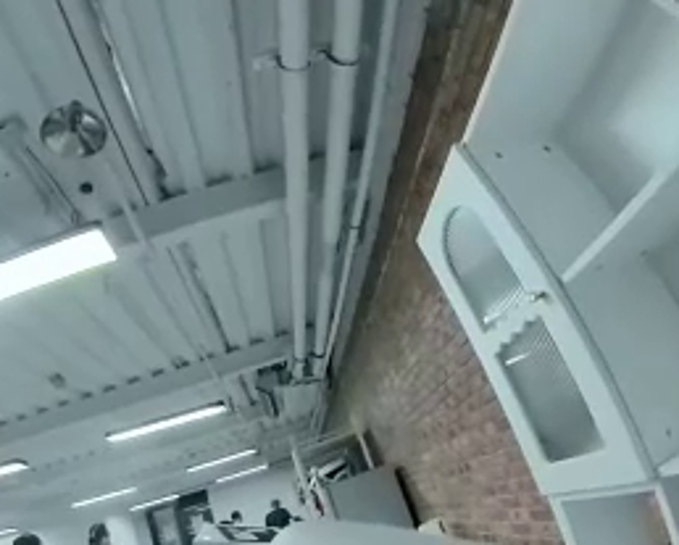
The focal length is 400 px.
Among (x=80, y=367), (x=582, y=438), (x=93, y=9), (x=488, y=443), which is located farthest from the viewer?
(x=80, y=367)

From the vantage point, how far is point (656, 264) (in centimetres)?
64.5

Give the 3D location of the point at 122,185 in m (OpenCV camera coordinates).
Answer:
(-0.979, -0.434, 1.698)

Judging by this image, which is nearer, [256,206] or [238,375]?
[256,206]

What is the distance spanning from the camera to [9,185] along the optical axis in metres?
1.402

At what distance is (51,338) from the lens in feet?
7.642

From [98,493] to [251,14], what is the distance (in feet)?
15.526

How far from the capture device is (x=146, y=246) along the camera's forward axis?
5.662 ft

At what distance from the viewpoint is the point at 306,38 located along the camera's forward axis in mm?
1092

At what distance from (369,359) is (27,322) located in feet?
7.763

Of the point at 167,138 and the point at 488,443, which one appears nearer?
the point at 488,443

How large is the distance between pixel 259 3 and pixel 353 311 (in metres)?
2.046

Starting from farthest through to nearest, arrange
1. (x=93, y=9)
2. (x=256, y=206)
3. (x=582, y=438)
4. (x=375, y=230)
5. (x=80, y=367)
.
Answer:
(x=80, y=367) → (x=375, y=230) → (x=256, y=206) → (x=93, y=9) → (x=582, y=438)

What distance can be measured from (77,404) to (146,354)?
3.328ft

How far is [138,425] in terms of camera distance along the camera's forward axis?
10.891ft

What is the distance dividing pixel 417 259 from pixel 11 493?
5030 mm

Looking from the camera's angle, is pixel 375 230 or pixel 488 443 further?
pixel 375 230

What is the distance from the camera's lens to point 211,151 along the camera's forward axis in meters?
1.786

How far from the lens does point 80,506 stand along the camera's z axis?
343.7 centimetres

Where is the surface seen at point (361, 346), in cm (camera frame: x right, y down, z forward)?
(17.0, 53.4, 289.9)

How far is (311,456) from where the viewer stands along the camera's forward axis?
3.339 metres

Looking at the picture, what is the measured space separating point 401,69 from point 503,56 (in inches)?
33.75

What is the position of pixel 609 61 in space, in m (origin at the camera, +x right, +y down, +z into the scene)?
(0.480, -0.390, 0.642)
